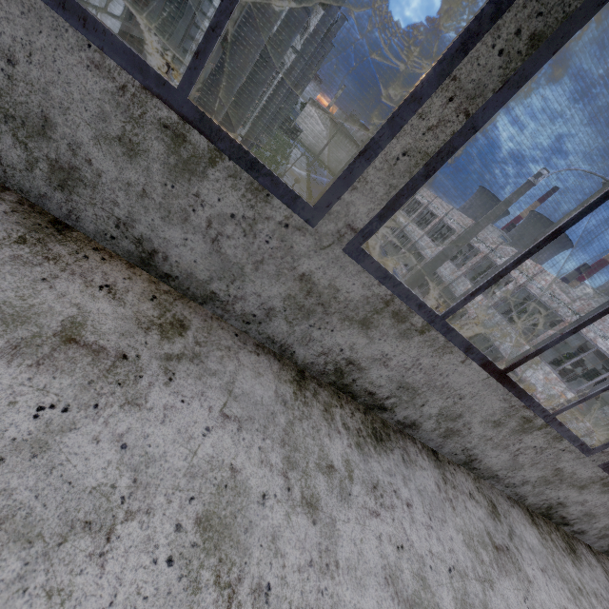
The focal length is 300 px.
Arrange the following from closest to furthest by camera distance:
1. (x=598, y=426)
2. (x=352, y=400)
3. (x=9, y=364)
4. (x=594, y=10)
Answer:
(x=9, y=364) < (x=594, y=10) < (x=352, y=400) < (x=598, y=426)

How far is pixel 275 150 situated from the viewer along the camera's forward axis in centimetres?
3409

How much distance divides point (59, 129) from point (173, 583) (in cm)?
178

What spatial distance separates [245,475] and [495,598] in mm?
1859

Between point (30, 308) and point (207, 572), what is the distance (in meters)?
1.13

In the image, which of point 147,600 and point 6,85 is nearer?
point 147,600

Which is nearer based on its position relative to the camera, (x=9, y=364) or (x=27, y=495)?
(x=27, y=495)

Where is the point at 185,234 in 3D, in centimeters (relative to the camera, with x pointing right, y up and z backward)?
(-62, 36, -158)

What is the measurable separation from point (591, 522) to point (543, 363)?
1541 centimetres

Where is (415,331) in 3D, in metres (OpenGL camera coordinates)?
(0.70, -0.17, -1.92)

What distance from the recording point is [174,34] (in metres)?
7.05

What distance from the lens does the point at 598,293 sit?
64.4 feet

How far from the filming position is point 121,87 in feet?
4.08

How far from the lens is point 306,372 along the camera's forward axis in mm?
2102

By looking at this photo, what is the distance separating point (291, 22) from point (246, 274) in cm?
1089

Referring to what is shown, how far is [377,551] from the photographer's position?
4.90ft

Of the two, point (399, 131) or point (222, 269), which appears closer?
point (399, 131)

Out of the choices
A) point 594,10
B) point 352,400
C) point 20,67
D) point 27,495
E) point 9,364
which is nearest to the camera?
point 27,495

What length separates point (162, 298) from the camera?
5.41 feet

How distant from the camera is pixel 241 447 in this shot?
137 centimetres

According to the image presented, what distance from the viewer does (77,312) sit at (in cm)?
127

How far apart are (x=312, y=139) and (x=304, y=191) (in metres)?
42.5

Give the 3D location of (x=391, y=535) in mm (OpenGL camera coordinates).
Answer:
(465, -1233, -1627)
